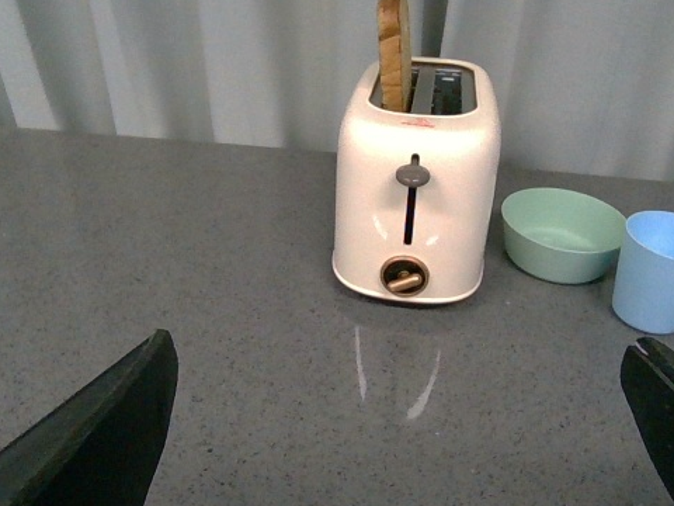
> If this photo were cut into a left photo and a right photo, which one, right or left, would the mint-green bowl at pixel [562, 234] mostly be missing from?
left
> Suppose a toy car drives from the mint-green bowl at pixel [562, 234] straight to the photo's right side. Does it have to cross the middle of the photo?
no
